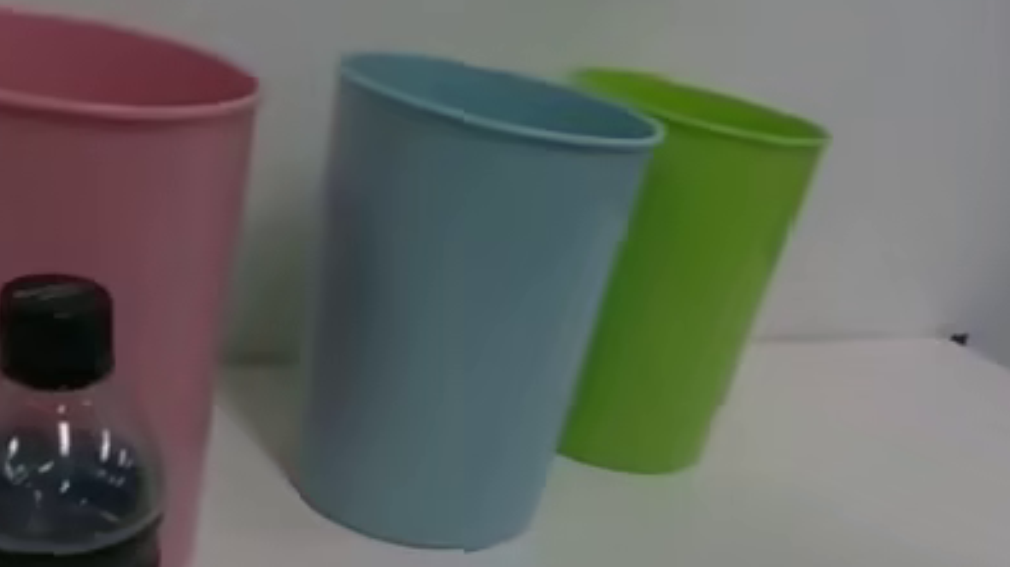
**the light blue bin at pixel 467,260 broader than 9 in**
no

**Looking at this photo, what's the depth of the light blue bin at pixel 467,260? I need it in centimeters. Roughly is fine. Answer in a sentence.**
The range from the camera to the light blue bin at pixel 467,260 is 45 cm.

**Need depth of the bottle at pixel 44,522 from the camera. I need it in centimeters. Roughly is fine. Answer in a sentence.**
From the lens, the bottle at pixel 44,522 is about 28 cm away.

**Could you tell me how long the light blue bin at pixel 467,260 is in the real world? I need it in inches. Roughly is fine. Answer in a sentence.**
A ruler laid along the light blue bin at pixel 467,260 would read about 10 in.

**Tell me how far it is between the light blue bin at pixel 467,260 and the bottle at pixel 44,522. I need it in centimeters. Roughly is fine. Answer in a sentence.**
The actual distance between the light blue bin at pixel 467,260 and the bottle at pixel 44,522 is close to 24 cm.

